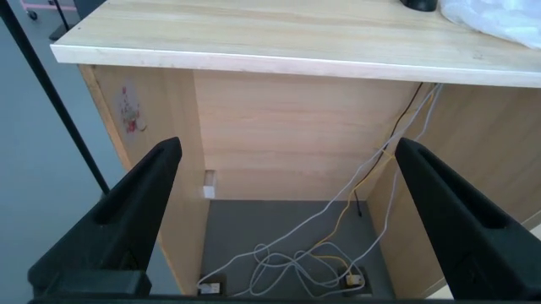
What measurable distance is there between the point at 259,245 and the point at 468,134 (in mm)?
830

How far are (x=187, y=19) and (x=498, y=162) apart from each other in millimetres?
747

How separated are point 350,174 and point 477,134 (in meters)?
0.527

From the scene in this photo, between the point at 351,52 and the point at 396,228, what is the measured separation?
0.932 meters

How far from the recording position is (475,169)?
2.372 feet

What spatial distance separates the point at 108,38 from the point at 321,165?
0.932m

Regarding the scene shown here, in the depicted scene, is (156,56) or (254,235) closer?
(156,56)

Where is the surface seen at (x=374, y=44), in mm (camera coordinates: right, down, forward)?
(134, -141, 350)

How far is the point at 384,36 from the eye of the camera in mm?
364

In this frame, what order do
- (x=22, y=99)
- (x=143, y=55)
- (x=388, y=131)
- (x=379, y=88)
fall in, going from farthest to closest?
1. (x=22, y=99)
2. (x=388, y=131)
3. (x=379, y=88)
4. (x=143, y=55)

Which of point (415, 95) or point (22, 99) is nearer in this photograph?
point (415, 95)

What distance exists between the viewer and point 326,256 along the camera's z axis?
114.6cm

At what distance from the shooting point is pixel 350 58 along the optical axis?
0.326m

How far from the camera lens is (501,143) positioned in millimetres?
652

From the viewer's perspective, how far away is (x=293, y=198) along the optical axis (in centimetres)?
130.1

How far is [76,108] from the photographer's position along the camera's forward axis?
1.593 metres

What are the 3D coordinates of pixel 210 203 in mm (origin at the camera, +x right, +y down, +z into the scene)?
(-266, 215, 1262)

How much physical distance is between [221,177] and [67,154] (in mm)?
825

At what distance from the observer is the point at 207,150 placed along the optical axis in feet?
3.459

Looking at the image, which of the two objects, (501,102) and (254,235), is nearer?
(501,102)

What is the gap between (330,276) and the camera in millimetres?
1100

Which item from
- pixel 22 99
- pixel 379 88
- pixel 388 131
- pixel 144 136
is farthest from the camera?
pixel 22 99

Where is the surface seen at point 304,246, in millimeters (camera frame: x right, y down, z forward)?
(150, 380, 1165)
